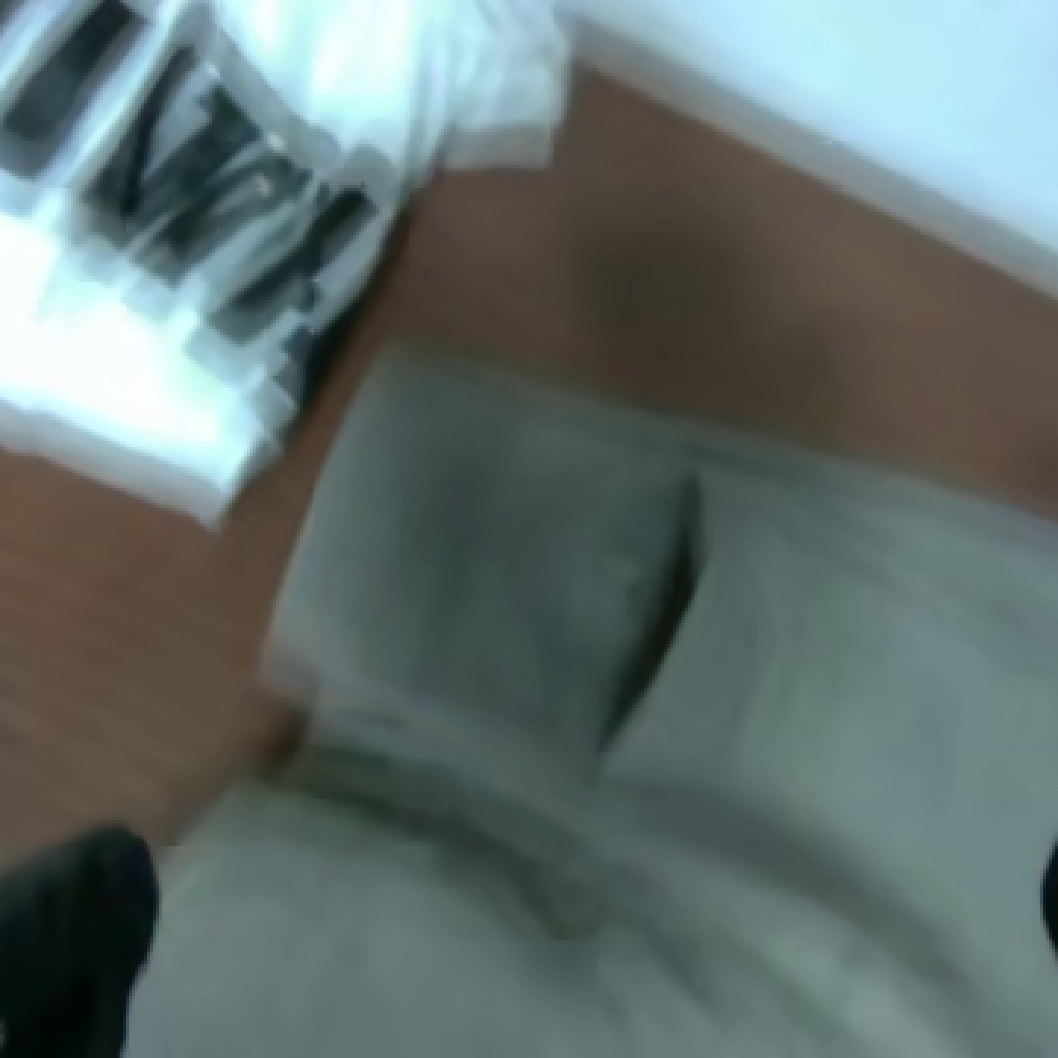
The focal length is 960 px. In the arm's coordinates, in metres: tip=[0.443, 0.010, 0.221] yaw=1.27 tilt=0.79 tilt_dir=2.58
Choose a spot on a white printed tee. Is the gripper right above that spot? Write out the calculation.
White printed tee: pixel (124, 204)
Where the gripper would land: (413, 841)
Gap right in the picture ~ -0.106 m
Gap up in the picture ~ 0.189 m
Picture right, in the arm's axes = (cos(yaw), sin(yaw)) = (cos(1.27), sin(1.27)) = (0.296, 0.955)
Picture up, in the arm's axes = (-sin(yaw), cos(yaw)) = (-0.955, 0.296)
Move = gap right * picture right + gap up * picture up = -0.106 * (0.296, 0.955) + 0.189 * (-0.955, 0.296) = (-0.212, -0.045) m
New position = tip + move = (0.443, 0.010) + (-0.212, -0.045) = (0.231, -0.035) m
Distance to move = sqrt((-0.212)**2 + (-0.045)**2) = 0.217 m
Lined up (within 0.02 m)? 0.217 >= 0.02, so no
